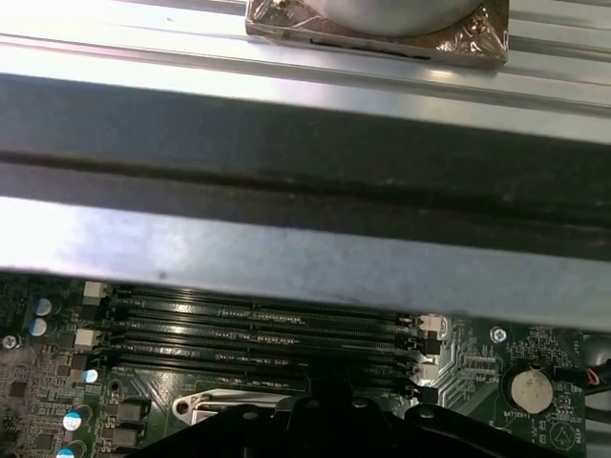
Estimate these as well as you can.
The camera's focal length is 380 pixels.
Question: Depth to the point at (495,78), please. Report lengths in inches. Answer in JSON.
Answer: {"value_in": 9.1}

Question: Could you estimate how much farther the point at (436,18) is from the camera than the point at (473,404) (inches)? Answer in JSON.
Answer: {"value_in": 1.5}

Question: Please report the distance between the lens and the point at (145,322). Report lengths in inches. Answer in JSON.
Answer: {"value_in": 6.9}

Question: How far is the point at (334,16) from where the picture was taken (inches)? Answer in JSON.
Answer: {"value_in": 8.7}

Question: How far into the scene is the point at (215,403), counting from the camera (inches)? Answer in JSON.
Answer: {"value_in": 6.6}

Question: the depth at the point at (371,358) (inches)? Answer in JSON.
Answer: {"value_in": 6.9}

